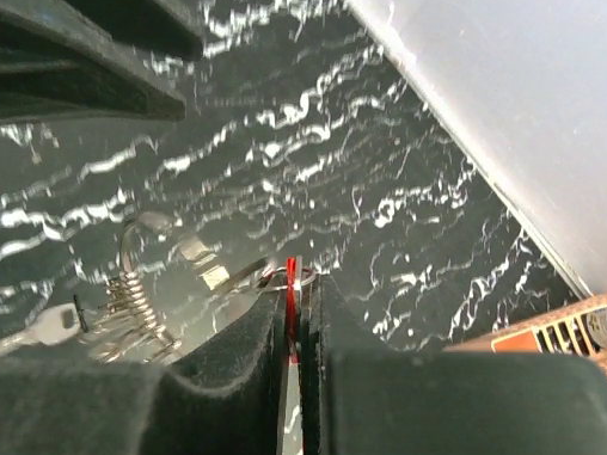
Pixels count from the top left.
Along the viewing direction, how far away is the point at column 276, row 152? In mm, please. I'd say 559 millimeters.
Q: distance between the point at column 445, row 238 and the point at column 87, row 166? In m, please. About 0.426 meters.
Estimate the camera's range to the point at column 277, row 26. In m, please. 0.622 meters.
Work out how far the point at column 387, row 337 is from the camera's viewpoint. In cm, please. 52.9 centimeters or so.
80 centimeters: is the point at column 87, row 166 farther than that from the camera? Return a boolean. false
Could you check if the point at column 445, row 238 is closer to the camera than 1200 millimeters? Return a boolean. true
